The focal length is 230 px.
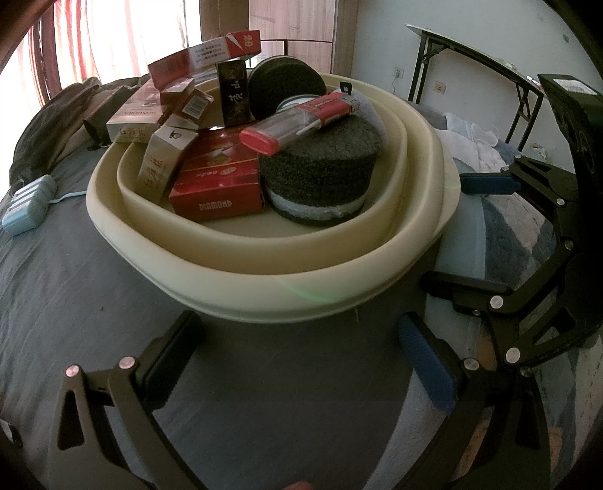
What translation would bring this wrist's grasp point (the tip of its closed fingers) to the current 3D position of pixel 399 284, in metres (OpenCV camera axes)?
(0.067, -0.013, 0.008)

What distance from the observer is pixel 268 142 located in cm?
9.7

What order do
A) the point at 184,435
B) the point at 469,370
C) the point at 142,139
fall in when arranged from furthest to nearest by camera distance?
the point at 142,139
the point at 184,435
the point at 469,370

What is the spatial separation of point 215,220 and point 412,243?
11.1 centimetres

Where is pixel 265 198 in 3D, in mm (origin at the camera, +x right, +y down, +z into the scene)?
(-19, -32, 139)

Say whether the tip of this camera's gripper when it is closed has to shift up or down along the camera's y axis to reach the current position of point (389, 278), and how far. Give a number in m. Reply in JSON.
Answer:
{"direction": "up", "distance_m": 0.024}

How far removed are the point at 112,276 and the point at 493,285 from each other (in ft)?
0.83

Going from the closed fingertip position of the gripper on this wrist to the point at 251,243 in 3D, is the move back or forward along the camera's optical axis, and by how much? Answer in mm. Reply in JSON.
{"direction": "back", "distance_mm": 39}

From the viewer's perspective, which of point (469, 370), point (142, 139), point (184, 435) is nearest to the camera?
point (469, 370)

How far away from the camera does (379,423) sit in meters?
0.09

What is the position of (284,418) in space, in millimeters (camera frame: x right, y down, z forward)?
(-6, 84, 95)

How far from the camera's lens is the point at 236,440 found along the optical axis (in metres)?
0.09

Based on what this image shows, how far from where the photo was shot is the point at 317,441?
0.285ft

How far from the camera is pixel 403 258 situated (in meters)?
0.09

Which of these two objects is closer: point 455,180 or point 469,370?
point 469,370

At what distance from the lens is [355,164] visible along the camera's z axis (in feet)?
0.34

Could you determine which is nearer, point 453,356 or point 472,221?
point 453,356

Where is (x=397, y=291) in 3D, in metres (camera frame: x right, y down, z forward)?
(0.064, 0.026, 0.136)

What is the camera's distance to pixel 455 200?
12.6 centimetres

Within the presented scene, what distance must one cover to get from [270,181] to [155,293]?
0.339ft

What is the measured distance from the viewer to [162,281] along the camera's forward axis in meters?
0.09

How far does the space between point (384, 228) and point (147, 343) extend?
0.15 m

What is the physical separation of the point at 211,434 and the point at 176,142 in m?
0.18

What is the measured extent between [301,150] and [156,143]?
0.10m

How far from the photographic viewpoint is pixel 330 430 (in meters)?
0.09

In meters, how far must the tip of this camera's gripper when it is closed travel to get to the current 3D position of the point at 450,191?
0.13

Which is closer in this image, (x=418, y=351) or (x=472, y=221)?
(x=418, y=351)
